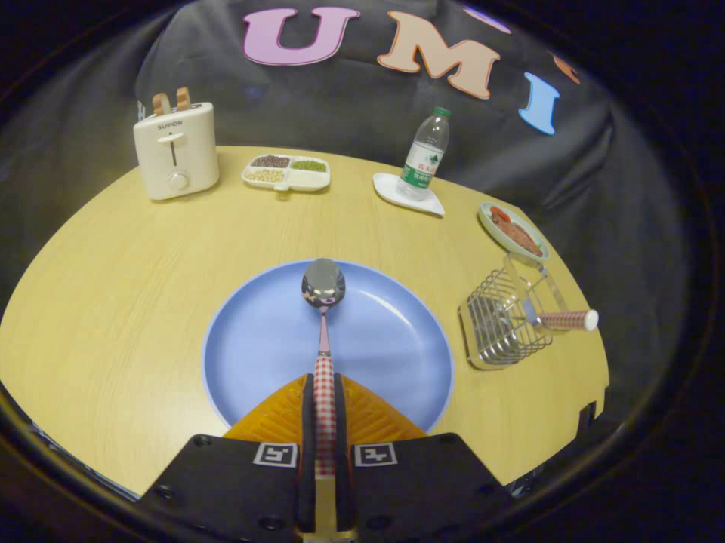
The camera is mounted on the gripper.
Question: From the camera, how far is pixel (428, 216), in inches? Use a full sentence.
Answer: Relative to the camera, pixel (428, 216) sits at a depth of 17.5 inches.

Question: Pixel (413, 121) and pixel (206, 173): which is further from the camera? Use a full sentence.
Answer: For pixel (413, 121) versus pixel (206, 173), the deeper object is pixel (413, 121).

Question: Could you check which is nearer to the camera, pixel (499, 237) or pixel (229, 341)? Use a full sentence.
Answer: Of pixel (499, 237) and pixel (229, 341), the one in front from the camera's view is pixel (229, 341).

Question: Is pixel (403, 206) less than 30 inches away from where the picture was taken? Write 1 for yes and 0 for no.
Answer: 1

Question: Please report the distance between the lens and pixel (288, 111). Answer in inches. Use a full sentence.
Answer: Pixel (288, 111) is at a depth of 20.3 inches.

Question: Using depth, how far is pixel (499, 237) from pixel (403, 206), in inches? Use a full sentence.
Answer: The distance from pixel (499, 237) to pixel (403, 206) is 8.4 inches.

